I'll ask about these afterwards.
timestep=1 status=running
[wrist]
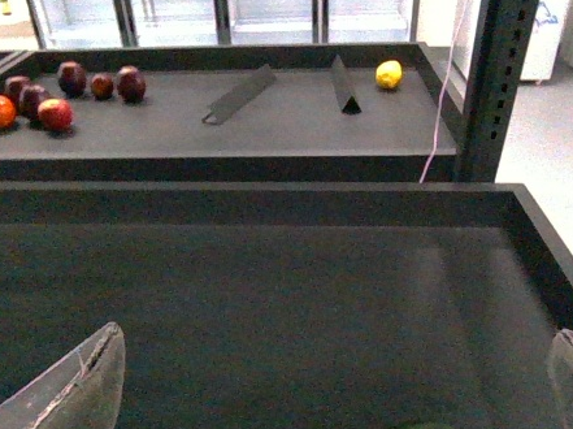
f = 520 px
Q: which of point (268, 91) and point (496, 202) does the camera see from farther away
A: point (268, 91)
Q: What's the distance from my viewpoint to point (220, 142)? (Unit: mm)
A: roughly 1136 millimeters
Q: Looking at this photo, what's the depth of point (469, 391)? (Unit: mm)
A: roughly 568 millimeters
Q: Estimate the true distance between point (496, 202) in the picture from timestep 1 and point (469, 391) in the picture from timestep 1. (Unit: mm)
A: roughly 355 millimeters
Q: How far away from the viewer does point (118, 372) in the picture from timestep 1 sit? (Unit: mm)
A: roughly 99 millimeters
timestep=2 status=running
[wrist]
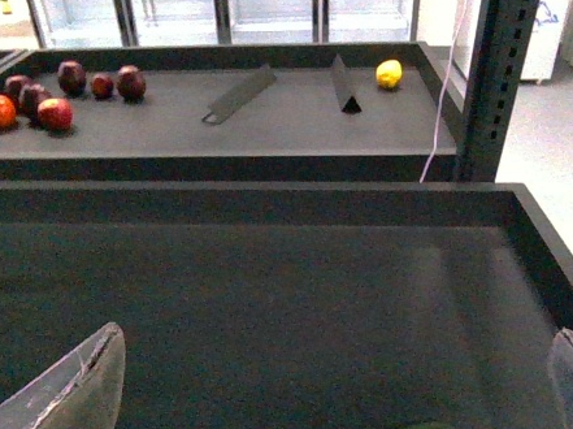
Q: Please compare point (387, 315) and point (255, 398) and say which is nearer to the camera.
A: point (255, 398)
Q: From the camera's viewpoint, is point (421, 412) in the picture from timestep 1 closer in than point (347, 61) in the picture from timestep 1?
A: yep
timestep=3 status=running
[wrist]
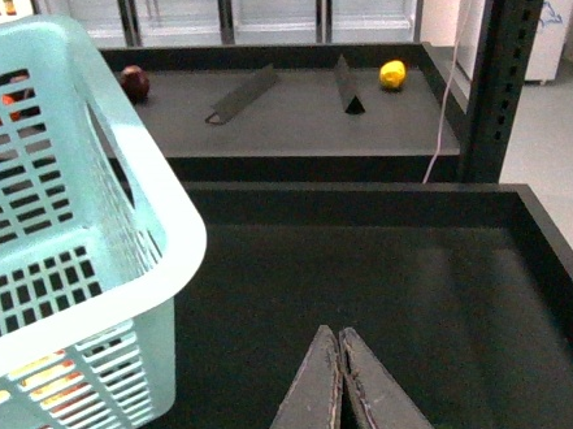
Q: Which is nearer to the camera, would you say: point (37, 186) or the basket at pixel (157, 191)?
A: the basket at pixel (157, 191)
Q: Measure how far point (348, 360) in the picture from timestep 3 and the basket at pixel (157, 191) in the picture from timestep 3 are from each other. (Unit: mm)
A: roughly 176 millimeters
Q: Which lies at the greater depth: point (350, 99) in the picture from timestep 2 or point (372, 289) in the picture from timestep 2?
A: point (350, 99) in the picture from timestep 2
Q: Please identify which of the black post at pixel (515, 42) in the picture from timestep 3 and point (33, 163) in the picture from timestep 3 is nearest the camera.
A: point (33, 163) in the picture from timestep 3
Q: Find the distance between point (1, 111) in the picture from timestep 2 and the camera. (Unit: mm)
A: roughly 1219 millimeters
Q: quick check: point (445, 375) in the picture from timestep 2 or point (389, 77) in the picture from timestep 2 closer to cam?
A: point (445, 375) in the picture from timestep 2
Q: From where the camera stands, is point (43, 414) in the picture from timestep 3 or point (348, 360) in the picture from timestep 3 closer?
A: point (348, 360) in the picture from timestep 3
